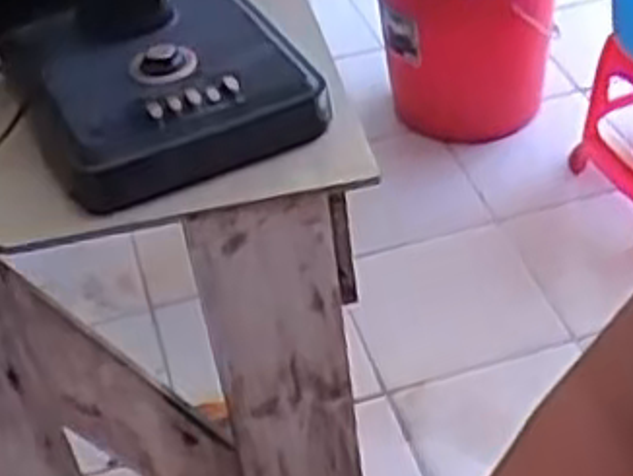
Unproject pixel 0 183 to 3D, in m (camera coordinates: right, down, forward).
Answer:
(-0.290, -0.050, 1.100)

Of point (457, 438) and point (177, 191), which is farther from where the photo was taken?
point (457, 438)

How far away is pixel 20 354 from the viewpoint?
1136 millimetres

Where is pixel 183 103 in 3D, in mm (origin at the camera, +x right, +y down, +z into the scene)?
(-117, -118, 1050)

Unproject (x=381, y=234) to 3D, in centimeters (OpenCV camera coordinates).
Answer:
(11.1, -0.7, 205.3)

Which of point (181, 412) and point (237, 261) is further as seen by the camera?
point (181, 412)

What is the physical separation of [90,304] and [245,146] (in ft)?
3.700

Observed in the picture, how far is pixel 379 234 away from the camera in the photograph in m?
2.049

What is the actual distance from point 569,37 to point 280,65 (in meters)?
1.481

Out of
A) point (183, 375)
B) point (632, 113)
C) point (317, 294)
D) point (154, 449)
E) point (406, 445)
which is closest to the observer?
point (317, 294)

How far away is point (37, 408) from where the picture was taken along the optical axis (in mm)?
1191

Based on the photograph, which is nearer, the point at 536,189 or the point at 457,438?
the point at 457,438

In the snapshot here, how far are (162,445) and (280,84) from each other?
44.1 cm

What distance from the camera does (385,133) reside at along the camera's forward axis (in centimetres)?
234.6

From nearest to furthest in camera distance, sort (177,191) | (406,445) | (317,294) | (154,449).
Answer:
(177,191), (317,294), (154,449), (406,445)

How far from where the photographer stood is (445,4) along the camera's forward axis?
2.239m

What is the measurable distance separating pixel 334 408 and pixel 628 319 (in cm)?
91.6

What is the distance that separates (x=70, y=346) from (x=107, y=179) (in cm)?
22.8

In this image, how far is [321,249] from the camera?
1.134 metres

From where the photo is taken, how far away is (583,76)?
2421 millimetres

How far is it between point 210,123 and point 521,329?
0.997m

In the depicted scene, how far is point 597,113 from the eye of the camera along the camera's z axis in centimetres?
226.2

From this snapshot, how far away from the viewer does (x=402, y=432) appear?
174.6cm
